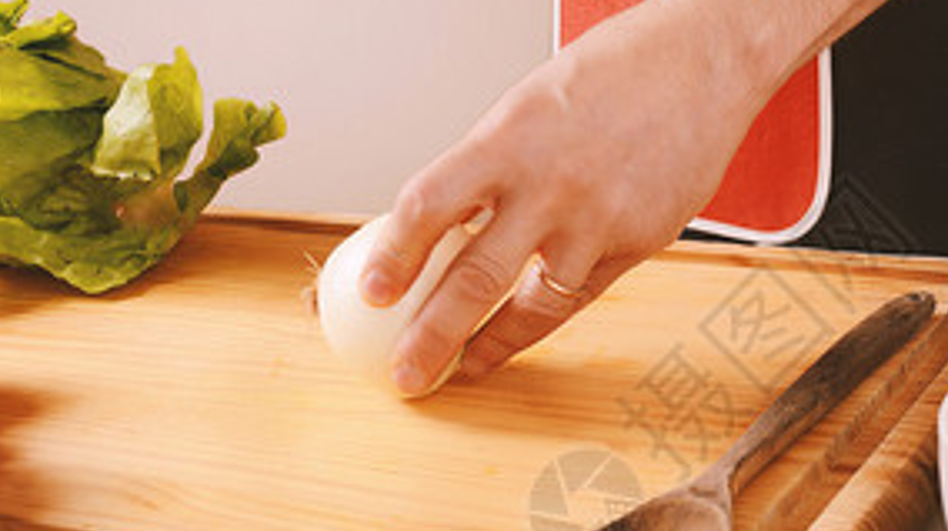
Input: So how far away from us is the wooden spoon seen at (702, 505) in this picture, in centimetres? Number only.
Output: 78
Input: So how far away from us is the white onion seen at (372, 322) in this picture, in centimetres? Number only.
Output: 94
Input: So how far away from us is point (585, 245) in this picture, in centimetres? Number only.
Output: 91
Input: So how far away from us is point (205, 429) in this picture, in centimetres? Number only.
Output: 94
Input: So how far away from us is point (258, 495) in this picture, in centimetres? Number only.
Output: 87
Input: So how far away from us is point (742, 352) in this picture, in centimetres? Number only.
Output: 100
